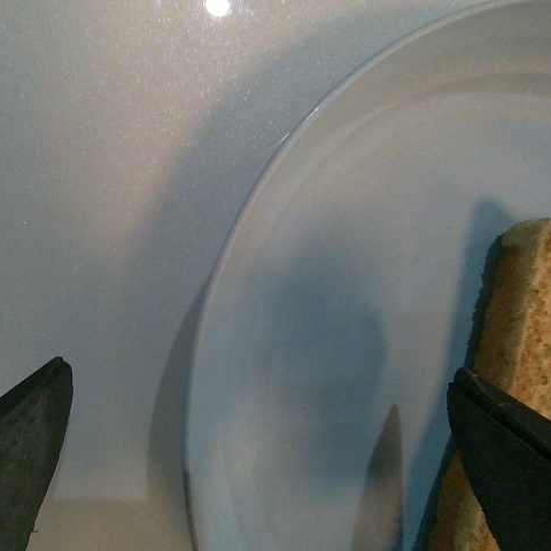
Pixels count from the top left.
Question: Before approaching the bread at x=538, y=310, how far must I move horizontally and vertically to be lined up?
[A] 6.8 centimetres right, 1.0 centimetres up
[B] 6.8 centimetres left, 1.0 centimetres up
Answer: A

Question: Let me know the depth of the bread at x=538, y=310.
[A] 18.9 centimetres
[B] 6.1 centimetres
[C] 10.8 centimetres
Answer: C

